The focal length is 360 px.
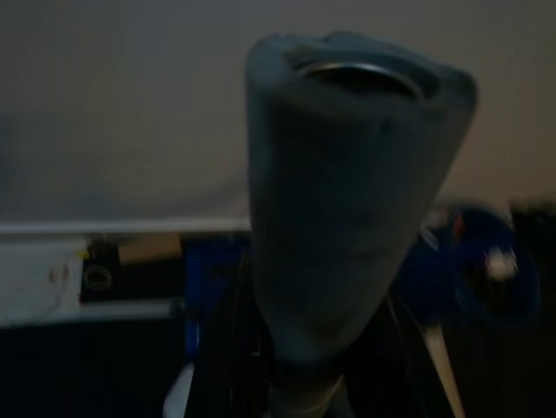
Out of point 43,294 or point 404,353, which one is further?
point 43,294

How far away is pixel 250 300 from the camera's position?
0.071 meters

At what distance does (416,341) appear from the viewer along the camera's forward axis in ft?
0.225

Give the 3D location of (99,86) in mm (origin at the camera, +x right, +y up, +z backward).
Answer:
(-162, 111, -320)

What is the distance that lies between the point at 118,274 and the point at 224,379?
0.734 m

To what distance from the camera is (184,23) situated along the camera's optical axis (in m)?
0.272

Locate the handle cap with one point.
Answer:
(346, 191)

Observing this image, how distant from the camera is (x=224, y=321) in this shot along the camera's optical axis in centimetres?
6.9

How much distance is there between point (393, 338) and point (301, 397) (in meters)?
0.026

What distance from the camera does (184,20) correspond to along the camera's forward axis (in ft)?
0.885

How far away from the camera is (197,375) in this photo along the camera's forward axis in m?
0.065

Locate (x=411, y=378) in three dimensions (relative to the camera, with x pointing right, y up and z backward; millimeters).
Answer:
(24, -30, -63)

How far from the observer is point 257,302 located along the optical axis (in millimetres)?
71

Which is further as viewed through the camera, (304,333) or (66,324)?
(66,324)

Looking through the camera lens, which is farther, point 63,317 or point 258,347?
point 63,317

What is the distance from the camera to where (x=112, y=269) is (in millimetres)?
715

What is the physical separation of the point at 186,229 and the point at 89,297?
0.227 metres

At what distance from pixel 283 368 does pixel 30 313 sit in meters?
0.753
